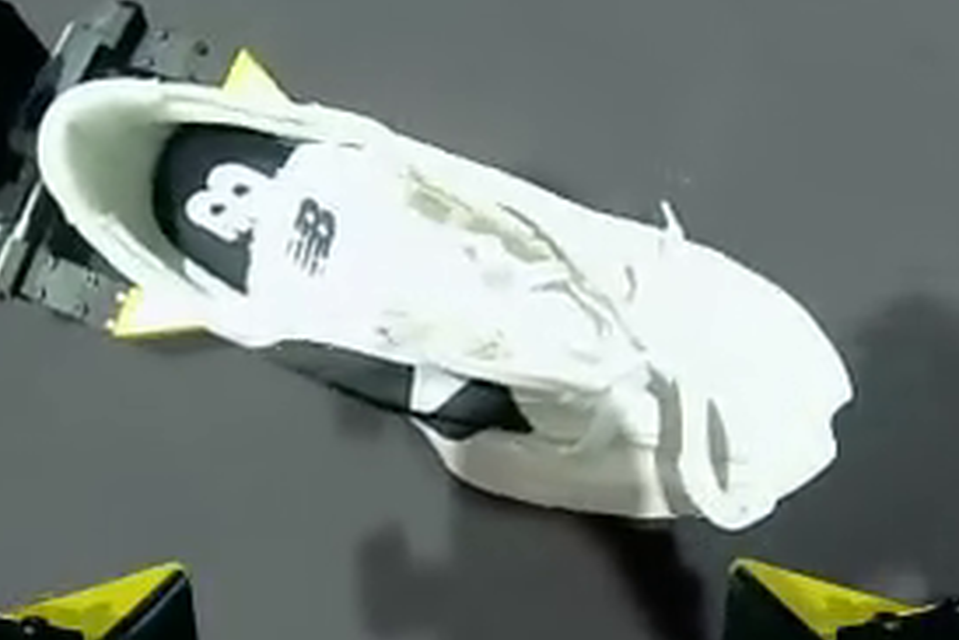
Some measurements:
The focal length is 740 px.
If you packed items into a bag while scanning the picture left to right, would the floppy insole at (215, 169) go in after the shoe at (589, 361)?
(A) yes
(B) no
(B)
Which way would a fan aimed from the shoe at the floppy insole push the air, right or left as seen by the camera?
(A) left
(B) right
(A)
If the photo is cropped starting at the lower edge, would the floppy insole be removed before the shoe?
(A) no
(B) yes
(A)
